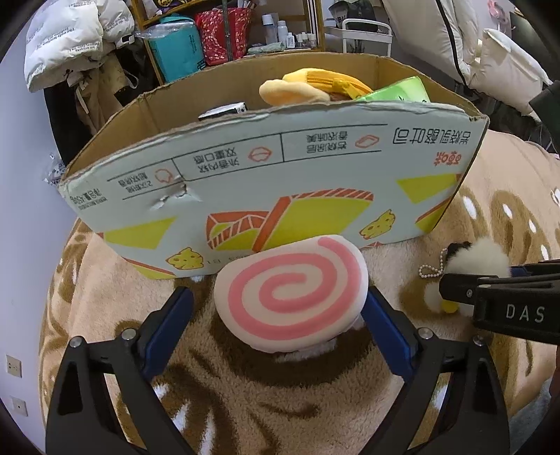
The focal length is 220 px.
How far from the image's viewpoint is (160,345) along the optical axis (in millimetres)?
69

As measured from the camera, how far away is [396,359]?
0.065 m

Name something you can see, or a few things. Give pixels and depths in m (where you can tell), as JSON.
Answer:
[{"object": "green pack", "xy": [399, 91], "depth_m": 0.090}, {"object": "pink-and-white spiral roll plush", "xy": [294, 294], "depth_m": 0.096}, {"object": "cardboard box", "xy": [265, 189], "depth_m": 0.090}, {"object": "socket", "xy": [14, 368]}, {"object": "small cart", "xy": [364, 32]}, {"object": "hanging white jacket", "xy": [69, 38]}]

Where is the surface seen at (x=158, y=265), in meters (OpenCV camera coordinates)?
(-0.083, 0.026, 0.133)

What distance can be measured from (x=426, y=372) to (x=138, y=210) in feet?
0.443

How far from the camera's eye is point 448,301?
0.113 m

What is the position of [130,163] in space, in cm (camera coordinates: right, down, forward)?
(-5.7, -2.5, 6.7)

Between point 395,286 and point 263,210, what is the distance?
111 mm

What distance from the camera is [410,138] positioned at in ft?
0.243

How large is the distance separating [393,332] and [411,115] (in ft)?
0.286

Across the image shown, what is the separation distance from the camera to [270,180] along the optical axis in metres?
0.086

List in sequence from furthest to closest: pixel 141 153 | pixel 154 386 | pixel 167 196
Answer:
pixel 154 386 → pixel 167 196 → pixel 141 153

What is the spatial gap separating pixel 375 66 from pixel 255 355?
0.887 feet

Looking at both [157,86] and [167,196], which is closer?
[167,196]

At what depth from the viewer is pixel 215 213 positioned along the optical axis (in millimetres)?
99

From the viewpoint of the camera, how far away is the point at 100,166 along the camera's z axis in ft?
0.209

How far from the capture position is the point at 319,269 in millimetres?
101

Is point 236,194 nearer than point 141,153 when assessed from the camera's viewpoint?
No
